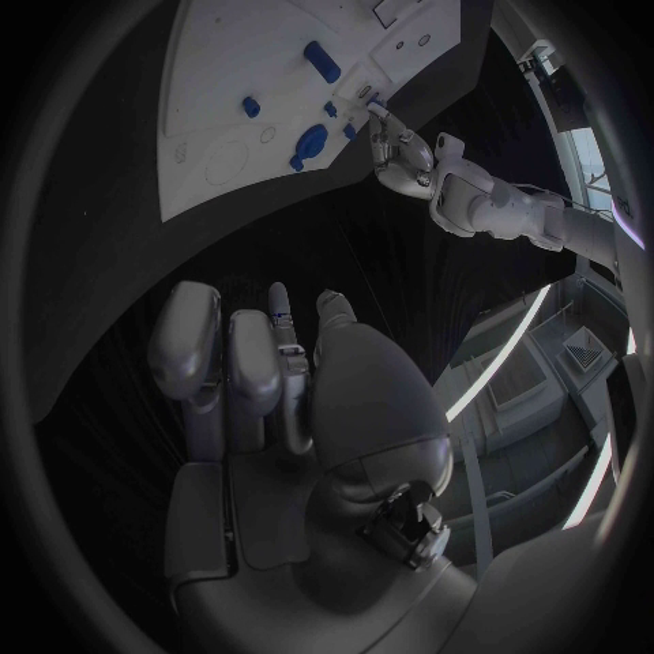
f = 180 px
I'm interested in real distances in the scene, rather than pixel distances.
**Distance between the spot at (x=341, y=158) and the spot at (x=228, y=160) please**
336 millimetres

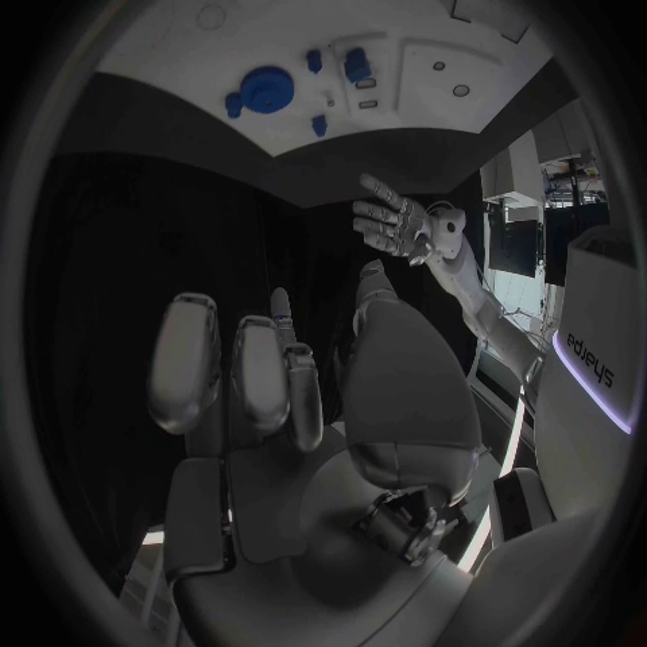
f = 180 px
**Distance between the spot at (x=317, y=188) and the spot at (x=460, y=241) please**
412 millimetres

